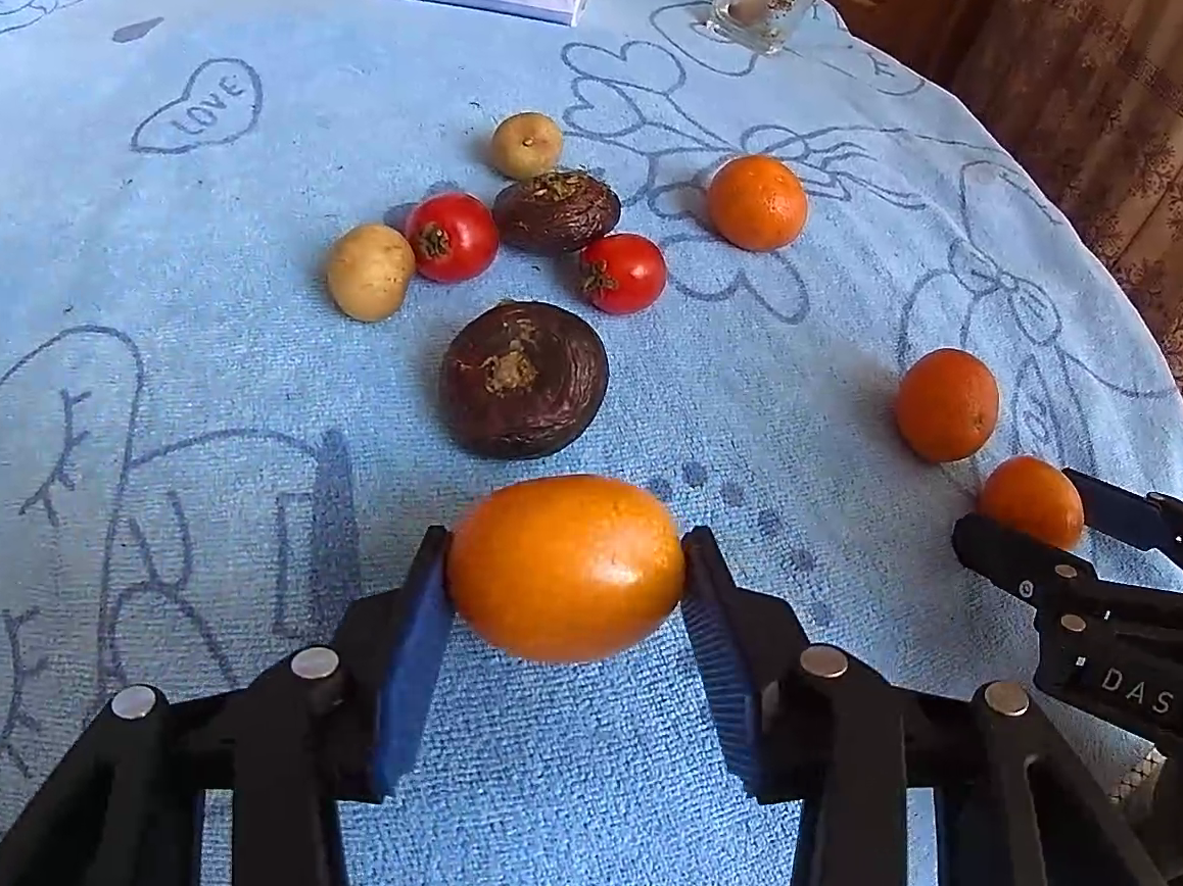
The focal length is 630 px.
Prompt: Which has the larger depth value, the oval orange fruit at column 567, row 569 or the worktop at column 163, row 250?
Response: The worktop.

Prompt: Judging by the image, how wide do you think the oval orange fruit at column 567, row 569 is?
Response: 4.2 centimetres.

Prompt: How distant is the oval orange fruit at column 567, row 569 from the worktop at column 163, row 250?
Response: 17.1 centimetres.

